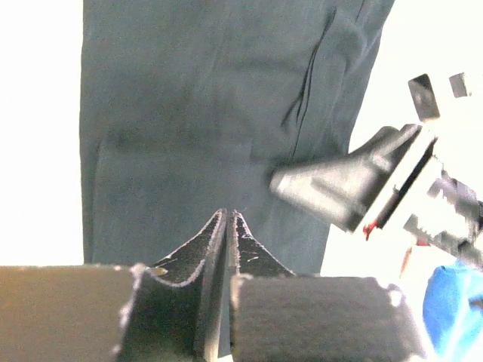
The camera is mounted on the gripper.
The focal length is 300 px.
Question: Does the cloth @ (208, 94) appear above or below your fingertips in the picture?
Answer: above

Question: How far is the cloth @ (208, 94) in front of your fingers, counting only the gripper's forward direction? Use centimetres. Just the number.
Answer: 11.6

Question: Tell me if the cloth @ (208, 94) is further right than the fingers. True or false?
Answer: false

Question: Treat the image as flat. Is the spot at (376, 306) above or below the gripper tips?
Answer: below

